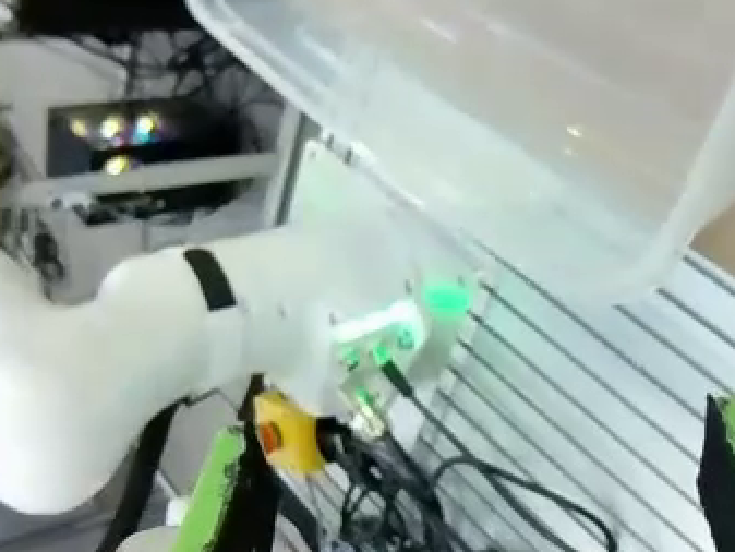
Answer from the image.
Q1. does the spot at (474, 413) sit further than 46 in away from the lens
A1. no

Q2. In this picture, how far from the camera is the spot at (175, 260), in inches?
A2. 23.1 in

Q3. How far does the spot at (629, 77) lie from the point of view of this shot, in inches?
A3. 13.3 in

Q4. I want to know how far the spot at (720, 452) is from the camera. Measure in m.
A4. 0.121 m

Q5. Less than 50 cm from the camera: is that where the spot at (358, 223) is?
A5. no

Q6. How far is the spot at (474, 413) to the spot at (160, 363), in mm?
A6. 273 mm

